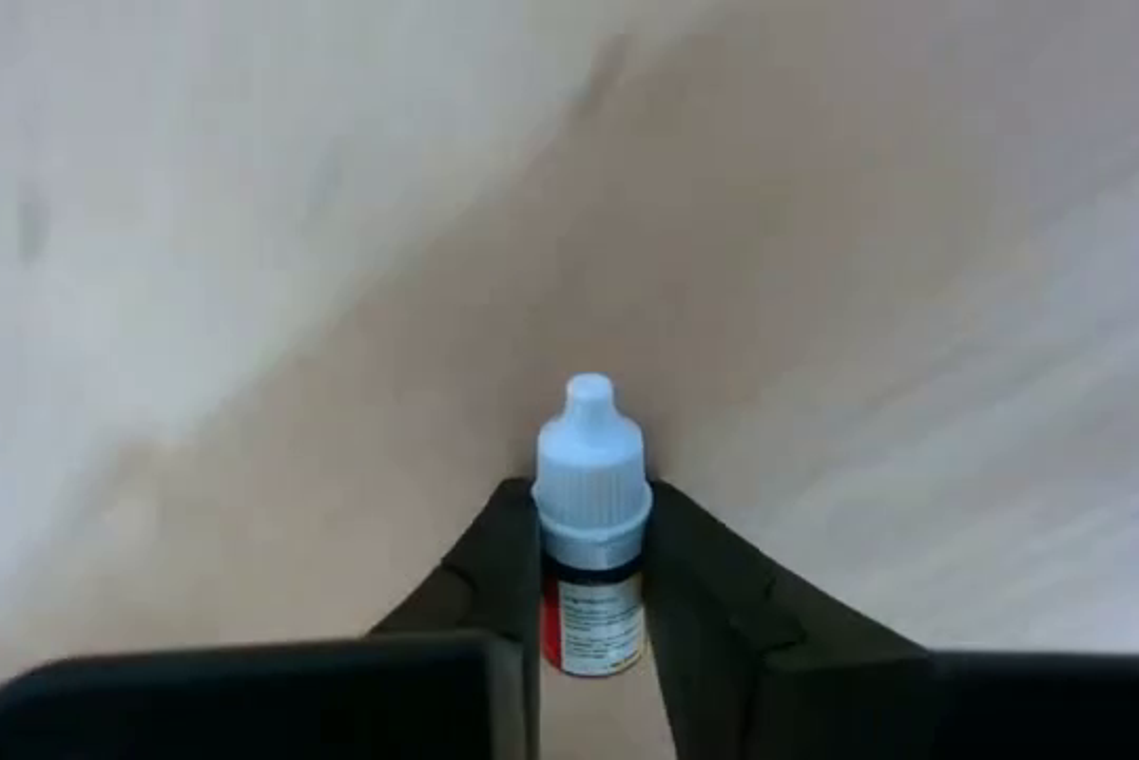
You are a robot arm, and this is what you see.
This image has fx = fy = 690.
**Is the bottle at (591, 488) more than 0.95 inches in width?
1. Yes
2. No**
2. No

